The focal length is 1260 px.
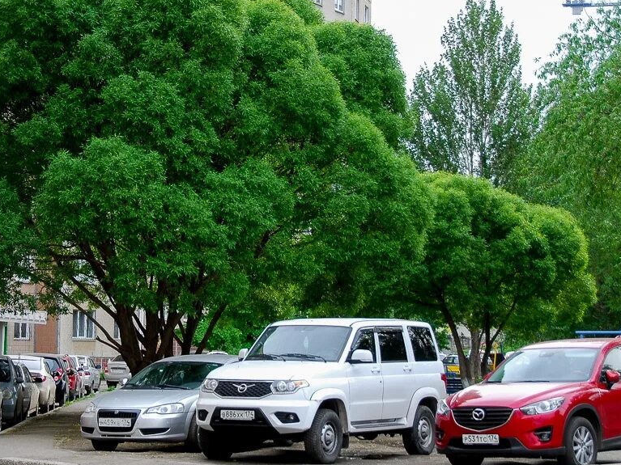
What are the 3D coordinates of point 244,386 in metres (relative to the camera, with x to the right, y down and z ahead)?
(-0.90, 2.10, 17.11)

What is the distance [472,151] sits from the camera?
75.0 m

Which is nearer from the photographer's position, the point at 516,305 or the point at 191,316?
the point at 191,316

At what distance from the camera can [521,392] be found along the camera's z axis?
16.1m

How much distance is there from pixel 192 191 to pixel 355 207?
4.50 m

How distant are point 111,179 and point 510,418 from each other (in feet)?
32.1

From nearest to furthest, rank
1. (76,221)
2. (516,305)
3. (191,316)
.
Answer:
1. (76,221)
2. (191,316)
3. (516,305)

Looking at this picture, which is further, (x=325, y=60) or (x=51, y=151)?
(x=325, y=60)

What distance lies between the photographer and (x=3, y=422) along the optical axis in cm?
2768

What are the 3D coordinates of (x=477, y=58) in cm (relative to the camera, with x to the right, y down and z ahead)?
(990, -1036, 7551)

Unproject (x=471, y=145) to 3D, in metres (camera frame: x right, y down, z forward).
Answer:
(9.48, -5.11, 74.91)

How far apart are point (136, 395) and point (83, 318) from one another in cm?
4624

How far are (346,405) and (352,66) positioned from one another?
46.8 ft

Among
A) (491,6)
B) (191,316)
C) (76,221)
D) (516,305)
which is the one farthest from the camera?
(491,6)

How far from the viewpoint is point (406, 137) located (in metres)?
31.4

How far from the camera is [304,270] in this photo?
87.1 feet

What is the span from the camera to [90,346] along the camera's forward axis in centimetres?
6741

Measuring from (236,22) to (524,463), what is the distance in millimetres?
11641

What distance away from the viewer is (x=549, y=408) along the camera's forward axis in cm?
1574

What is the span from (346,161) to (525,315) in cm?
2351

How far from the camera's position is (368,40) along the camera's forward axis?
30.8 m

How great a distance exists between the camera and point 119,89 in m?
24.0
